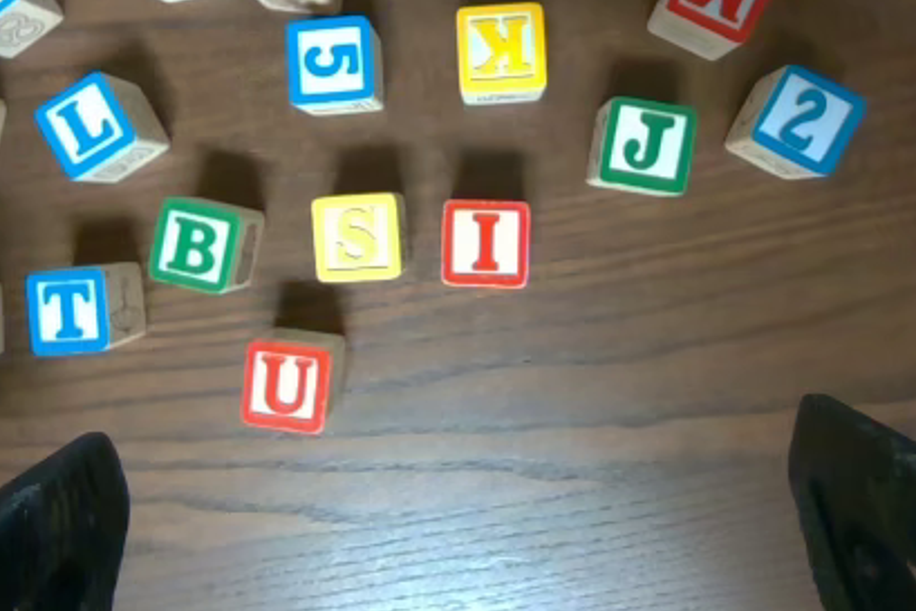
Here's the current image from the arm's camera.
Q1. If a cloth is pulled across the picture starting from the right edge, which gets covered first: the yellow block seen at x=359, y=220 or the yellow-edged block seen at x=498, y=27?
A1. The yellow-edged block

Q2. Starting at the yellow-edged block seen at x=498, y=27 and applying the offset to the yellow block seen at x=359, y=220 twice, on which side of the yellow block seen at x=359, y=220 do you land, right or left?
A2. Left

